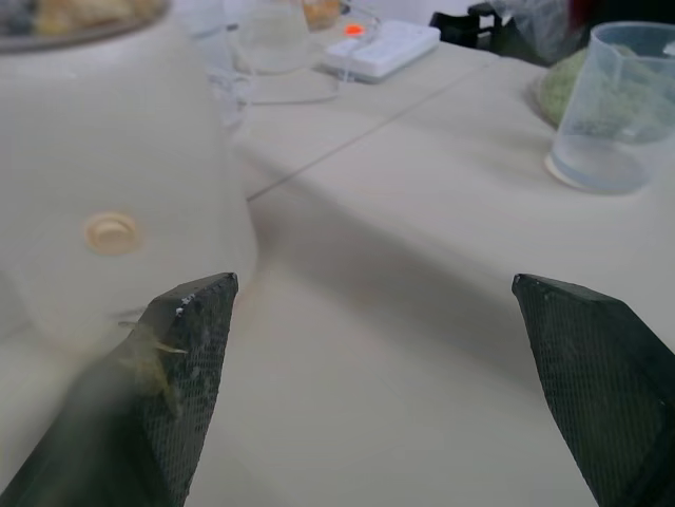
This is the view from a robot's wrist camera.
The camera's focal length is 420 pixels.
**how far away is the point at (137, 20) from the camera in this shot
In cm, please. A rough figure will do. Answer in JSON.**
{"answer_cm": 16}

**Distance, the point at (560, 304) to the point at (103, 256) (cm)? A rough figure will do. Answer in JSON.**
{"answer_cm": 17}

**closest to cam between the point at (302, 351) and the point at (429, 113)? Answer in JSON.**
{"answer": "point at (302, 351)"}

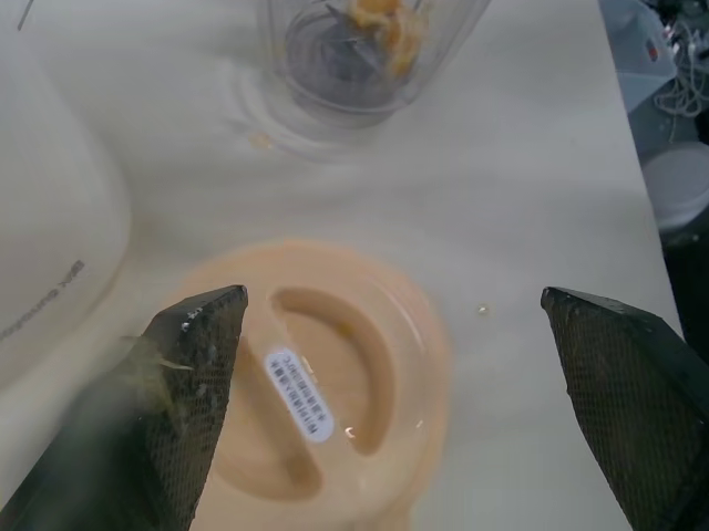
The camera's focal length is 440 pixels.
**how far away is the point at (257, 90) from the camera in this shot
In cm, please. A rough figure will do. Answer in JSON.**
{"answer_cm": 24}

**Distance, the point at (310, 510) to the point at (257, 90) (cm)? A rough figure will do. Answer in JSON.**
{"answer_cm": 20}

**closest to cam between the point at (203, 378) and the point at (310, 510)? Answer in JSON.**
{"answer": "point at (203, 378)"}

